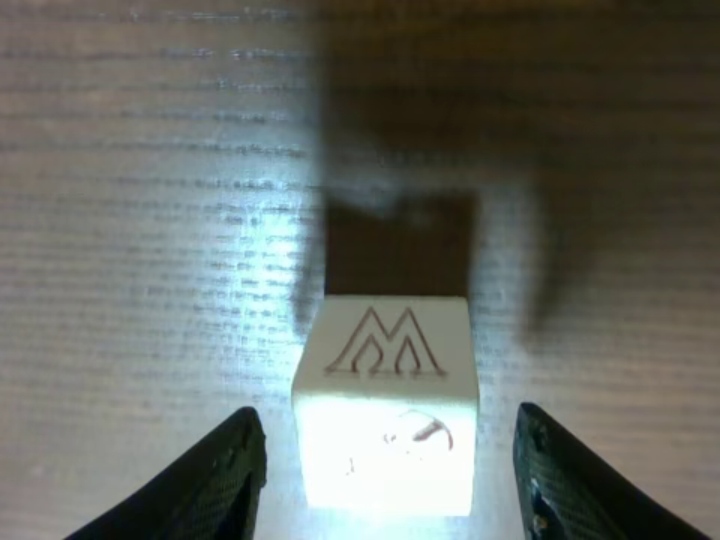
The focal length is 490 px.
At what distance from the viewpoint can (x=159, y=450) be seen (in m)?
0.137

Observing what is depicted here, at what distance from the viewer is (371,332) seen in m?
0.091

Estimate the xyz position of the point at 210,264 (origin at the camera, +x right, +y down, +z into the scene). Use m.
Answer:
(-0.032, -0.001, 0.106)

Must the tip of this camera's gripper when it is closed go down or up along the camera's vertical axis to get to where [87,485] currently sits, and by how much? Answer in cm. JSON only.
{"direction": "down", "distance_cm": 3.0}

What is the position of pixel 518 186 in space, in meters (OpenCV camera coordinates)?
(0.030, -0.016, 0.090)

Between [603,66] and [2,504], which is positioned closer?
[603,66]

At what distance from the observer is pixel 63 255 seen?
11.0 cm

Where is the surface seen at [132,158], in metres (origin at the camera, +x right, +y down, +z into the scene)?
(-0.044, -0.022, 0.097)

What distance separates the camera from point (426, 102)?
3.35 inches

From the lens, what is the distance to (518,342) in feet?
0.350

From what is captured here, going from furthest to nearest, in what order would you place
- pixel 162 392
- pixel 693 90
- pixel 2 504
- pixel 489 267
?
pixel 2 504
pixel 162 392
pixel 489 267
pixel 693 90

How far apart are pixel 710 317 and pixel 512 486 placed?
65 millimetres

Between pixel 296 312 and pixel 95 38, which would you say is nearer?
pixel 95 38

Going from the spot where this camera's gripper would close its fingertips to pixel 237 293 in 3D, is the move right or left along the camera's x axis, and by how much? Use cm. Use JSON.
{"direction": "left", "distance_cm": 3.1}

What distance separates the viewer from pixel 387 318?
9.4 centimetres

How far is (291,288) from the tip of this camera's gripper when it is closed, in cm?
3.7

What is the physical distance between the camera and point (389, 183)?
0.305 feet

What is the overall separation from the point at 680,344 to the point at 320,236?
0.264ft

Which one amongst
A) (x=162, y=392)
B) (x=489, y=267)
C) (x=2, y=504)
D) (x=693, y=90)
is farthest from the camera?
(x=2, y=504)

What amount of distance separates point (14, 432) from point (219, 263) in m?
0.090

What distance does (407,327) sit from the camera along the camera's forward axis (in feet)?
0.299

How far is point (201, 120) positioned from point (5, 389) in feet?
0.320

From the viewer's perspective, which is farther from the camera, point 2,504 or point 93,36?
point 2,504

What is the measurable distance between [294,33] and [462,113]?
32 millimetres

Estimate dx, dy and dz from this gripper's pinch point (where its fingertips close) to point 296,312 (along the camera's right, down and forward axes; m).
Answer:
(-0.018, -0.025, 0.015)

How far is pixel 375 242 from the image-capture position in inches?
3.90

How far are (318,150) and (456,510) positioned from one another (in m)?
0.070
